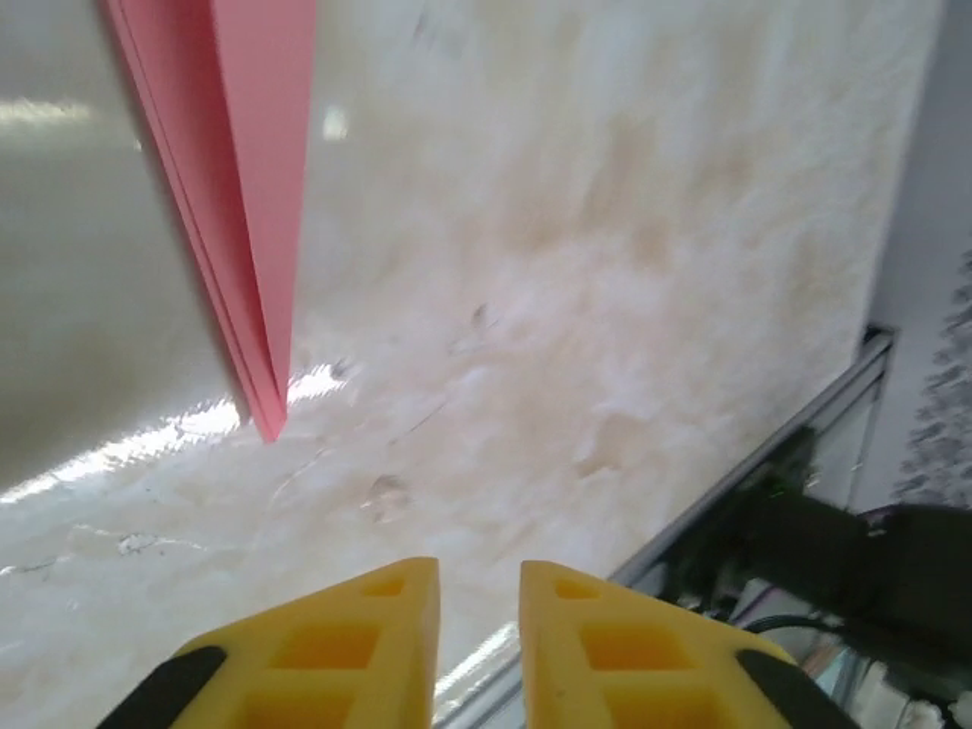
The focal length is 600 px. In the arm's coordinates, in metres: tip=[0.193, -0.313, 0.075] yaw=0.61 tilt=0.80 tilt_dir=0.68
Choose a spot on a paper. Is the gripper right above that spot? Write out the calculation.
Paper: pixel (220, 69)
Spot straight below the gripper: (275, 440)
Offset right in the image: about -0.001 m
Offset up in the image: about 0.076 m
Image right, in the arm's axes = (cos(yaw), sin(yaw)) = (cos(0.61), sin(0.61)) = (0.820, 0.573)
Image up, in the arm's axes = (-sin(yaw), cos(yaw)) = (-0.573, 0.820)
Move = offset right * image right + offset up * image up = -0.001 * (0.820, 0.573) + 0.076 * (-0.573, 0.820) = (-0.044, 0.062) m
Target = tip + move = (0.193, -0.313) + (-0.044, 0.062) = (0.149, -0.251) m
Length of the move = sqrt((-0.044)^2 + 0.062^2) = 0.076 m
Lined up (within 0.02 m)? 0.076 >= 0.02, so no
